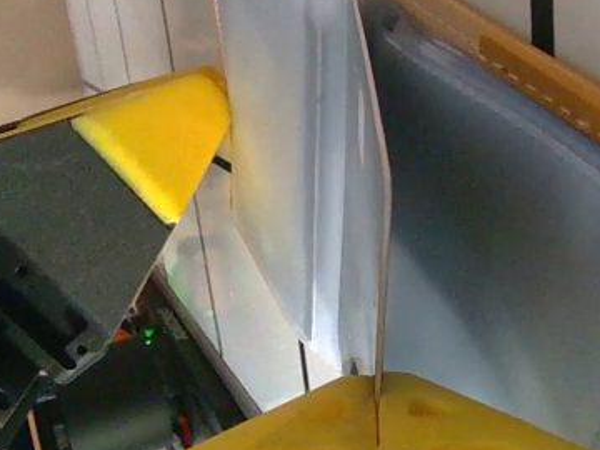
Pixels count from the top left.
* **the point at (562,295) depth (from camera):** 7.9 centimeters
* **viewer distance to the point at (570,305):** 7.8 centimeters
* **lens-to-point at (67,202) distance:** 16.0 centimeters
